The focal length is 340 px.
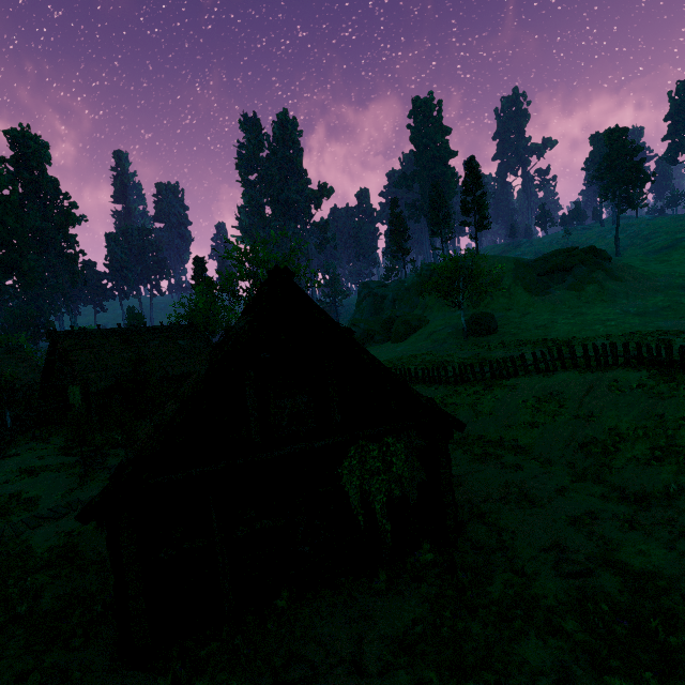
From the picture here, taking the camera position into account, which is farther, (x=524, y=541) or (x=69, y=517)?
(x=69, y=517)

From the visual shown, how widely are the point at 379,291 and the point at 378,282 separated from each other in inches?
205

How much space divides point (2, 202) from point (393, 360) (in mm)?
81059

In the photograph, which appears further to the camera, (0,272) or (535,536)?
(0,272)

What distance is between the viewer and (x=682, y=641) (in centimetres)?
616

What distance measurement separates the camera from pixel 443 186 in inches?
3142

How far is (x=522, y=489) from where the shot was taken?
12125 millimetres

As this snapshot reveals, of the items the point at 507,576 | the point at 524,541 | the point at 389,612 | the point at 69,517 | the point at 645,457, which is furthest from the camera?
the point at 69,517

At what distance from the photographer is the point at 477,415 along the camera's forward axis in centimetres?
1906

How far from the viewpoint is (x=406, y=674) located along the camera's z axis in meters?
6.24

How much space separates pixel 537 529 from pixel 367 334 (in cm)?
4595

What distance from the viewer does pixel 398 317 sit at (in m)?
54.4

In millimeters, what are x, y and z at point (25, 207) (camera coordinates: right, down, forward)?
(-68160, -29080, 73562)

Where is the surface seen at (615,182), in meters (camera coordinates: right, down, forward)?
(52.65, -30.81, 65.94)

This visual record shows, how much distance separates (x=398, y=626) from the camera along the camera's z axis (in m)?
7.25

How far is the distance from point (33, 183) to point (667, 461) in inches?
4275

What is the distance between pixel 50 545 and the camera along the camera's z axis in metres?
11.3

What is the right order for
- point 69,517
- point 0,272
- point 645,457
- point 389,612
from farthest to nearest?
point 0,272, point 69,517, point 645,457, point 389,612

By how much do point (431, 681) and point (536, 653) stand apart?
2.08 metres

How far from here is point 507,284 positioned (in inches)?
1980

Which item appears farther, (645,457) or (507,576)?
(645,457)

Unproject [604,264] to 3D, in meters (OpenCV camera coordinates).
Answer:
(35.41, -10.50, 46.34)

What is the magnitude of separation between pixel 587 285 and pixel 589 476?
4129 centimetres
